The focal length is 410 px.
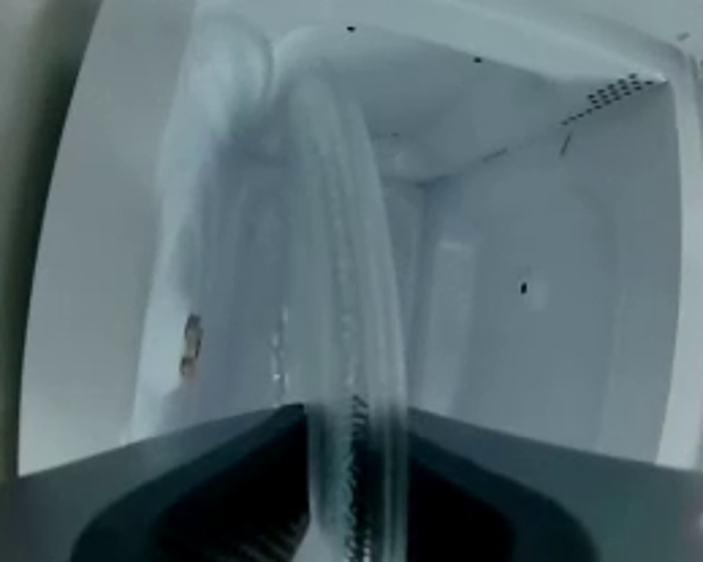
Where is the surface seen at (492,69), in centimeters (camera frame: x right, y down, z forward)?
(7.0, -10.0, 17.6)

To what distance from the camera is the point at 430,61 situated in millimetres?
181

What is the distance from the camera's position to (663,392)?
13.1 cm

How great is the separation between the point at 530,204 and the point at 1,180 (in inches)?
9.67

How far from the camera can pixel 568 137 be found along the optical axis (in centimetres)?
18.5

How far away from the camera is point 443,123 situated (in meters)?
0.247

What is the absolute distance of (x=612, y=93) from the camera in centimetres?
14.6

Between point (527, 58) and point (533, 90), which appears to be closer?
point (527, 58)

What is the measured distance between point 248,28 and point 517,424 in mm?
243

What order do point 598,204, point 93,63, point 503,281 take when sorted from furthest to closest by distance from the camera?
point 503,281
point 598,204
point 93,63

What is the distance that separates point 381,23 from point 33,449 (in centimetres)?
16.3

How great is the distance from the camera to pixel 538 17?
4.39 inches

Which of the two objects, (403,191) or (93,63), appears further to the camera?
(403,191)

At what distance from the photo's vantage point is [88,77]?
8.3 centimetres

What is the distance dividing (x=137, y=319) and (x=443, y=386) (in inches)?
11.27

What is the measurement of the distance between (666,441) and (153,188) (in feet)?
0.608

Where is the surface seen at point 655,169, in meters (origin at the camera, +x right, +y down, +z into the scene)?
(0.119, -0.039, 0.137)

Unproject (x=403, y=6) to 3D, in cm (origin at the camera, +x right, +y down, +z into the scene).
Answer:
(1.8, -8.6, 11.1)

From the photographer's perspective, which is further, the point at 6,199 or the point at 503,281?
the point at 503,281

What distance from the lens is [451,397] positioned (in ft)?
1.072

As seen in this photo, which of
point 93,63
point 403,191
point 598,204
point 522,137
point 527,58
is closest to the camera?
point 93,63

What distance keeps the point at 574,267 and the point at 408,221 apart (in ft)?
0.643

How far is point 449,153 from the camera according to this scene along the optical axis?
28.2cm
